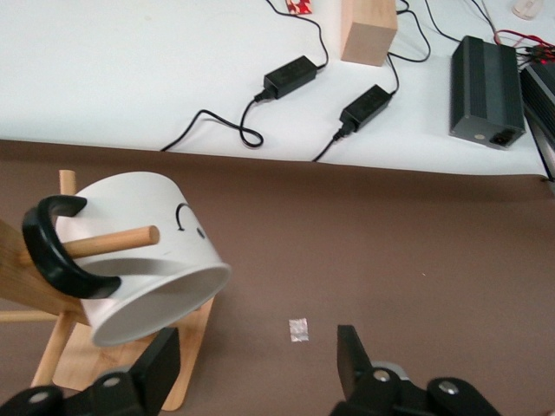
How far to go forward till I'm level with the small pale scrap @ (297,325), in m? Roughly 0.294 m.
Depth to the handle @ (50,257), please. Report lengths in m. Roughly 0.154 m.
How far up or down in the gripper frame must the TCP shift to be aligned with the handle @ (50,257), in m? Up: 0.042 m.
Quick one: lateral offset from the jaws to the small pale scrap @ (297,325), in m? Right: 0.034 m.
